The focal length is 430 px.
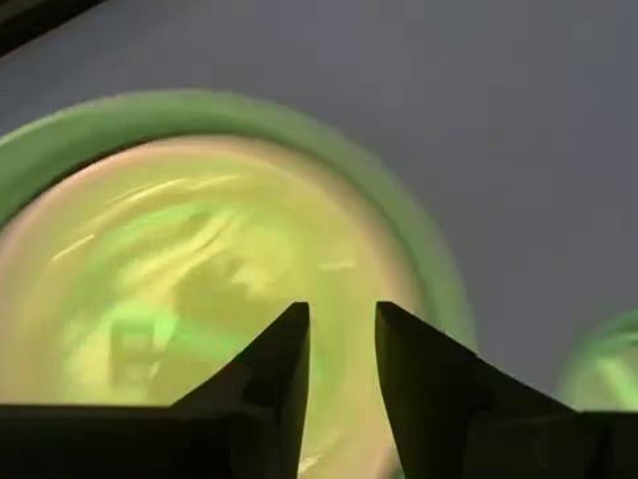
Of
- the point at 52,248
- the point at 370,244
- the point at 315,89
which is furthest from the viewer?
the point at 315,89

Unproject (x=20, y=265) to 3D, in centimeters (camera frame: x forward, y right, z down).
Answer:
(17.7, -12.8, 1.1)

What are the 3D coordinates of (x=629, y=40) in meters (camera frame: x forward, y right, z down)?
(0.312, 0.219, -0.140)

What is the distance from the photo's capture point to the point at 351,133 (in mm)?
251

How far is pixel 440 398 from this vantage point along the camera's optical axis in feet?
0.223

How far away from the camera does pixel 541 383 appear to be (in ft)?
0.860

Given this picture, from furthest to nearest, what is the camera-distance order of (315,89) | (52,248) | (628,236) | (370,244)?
(628,236) > (315,89) > (370,244) > (52,248)

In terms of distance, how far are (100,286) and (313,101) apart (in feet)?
0.492

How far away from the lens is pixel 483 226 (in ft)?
0.869

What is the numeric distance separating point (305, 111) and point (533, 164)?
0.150 metres

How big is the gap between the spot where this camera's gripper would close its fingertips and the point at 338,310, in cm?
10.6

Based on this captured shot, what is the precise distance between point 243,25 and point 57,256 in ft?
0.522

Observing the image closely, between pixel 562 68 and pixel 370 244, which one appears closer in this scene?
pixel 370 244

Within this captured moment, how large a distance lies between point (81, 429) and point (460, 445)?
51 mm

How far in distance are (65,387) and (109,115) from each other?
120mm

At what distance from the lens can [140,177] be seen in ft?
0.621

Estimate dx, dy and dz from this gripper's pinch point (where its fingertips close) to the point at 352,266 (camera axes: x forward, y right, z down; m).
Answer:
(0.105, 0.011, -0.007)

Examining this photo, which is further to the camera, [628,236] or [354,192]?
[628,236]

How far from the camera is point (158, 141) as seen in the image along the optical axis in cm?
19.0

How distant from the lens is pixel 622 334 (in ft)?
0.918

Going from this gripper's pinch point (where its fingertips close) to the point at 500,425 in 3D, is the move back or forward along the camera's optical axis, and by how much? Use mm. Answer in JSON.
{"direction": "back", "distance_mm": 57}

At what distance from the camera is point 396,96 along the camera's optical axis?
26.1 centimetres

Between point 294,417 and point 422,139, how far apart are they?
0.720ft

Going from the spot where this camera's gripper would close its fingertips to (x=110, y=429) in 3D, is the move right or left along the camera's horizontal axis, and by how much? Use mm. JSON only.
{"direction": "left", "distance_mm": 22}

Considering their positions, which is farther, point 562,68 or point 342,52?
point 562,68

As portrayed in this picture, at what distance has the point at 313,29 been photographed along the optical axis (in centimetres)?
25.3

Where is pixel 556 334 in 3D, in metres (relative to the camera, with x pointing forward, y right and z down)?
(0.268, 0.145, 0.058)
